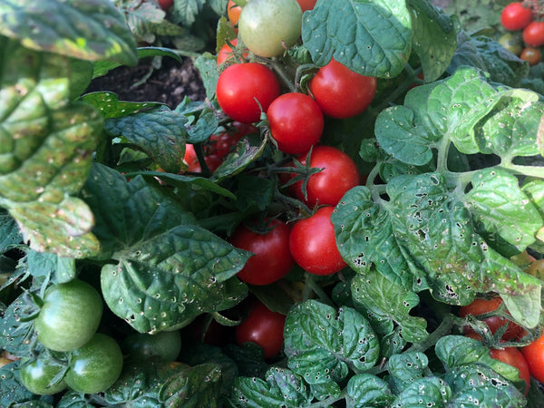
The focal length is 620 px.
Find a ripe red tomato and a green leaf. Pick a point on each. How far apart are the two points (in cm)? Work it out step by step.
Ripe red tomato: at (327, 177), depth ≈ 34.3 cm
Green leaf: at (158, 255), depth ≈ 27.9 cm
Gap in the image plane ≈ 9.0 cm
Depth gap = 34.3 − 27.9 = 6.4 cm
Straight-line distance = √(gap in the image plane² + depth gap²) = √(9.0² + 6.4²) = 11.0 cm
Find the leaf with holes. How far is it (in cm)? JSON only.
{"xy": [328, 342], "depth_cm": 33.0}
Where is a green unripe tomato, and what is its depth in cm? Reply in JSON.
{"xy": [69, 315], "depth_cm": 27.4}
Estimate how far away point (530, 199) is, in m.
0.289
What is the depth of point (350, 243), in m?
0.322
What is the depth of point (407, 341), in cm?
32.7
